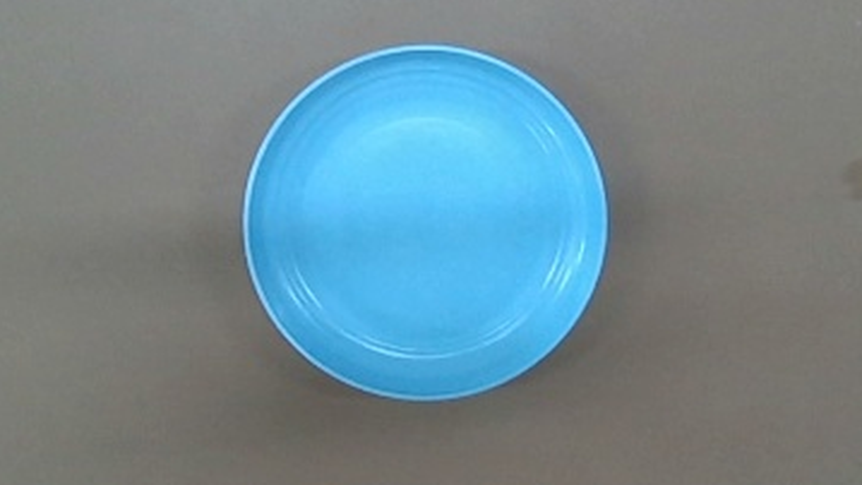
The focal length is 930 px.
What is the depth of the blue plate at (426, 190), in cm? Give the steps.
True size ≈ 19.5 cm
Edge pixels: (298, 349), (551, 96)
Size in pixels = √((551 - 298)² + (349 - 96)²) = 358 px
Distance = focal length · true size / size in pixels = 930 · 19.5 / 358 = 50.7 cm
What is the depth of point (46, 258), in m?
0.519
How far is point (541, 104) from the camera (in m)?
0.495
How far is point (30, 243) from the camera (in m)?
0.516
